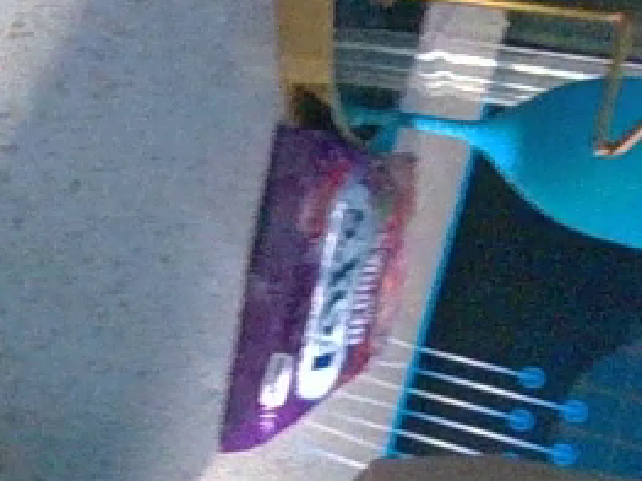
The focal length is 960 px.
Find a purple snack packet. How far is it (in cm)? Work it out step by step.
Pixel: (322, 290)
Opposite edges: (301, 416), (347, 142)
Size in the image = √((347 - 301)² + (416 - 142)²) = 278 px
Physical size ≈ 12.0 cm
Distance from the camera = focal length · physical size / size in the image = 960 · 12.0 / 278 = 41.4 cm
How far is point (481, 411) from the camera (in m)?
0.797
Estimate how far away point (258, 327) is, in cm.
39.2
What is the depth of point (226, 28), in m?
0.316
